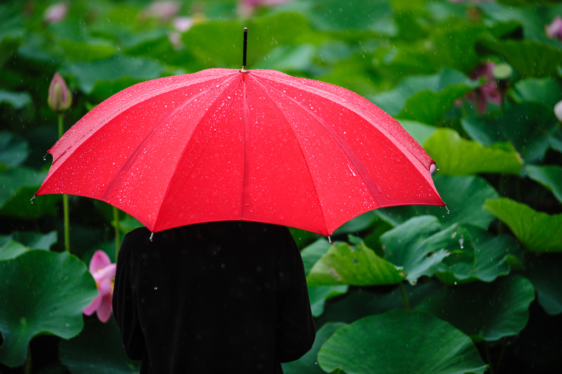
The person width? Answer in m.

0.46 m

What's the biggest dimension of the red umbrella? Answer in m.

0.90 m

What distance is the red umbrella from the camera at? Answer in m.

1.66 m

